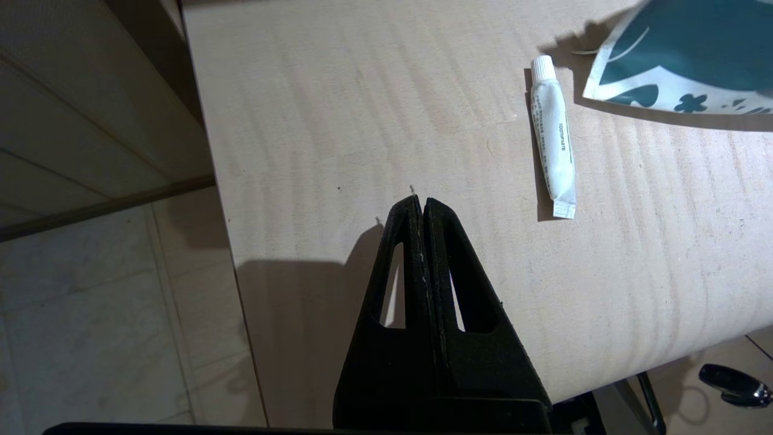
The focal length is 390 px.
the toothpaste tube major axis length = 0.075 meters
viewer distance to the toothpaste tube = 0.170 meters
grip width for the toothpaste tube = 0.013 meters
